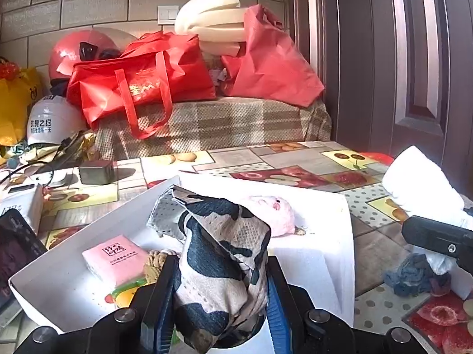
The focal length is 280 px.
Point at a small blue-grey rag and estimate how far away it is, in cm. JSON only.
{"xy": [219, 280], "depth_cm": 9.1}
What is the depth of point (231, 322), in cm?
9.1
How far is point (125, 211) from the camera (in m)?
0.318
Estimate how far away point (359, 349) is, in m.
0.066
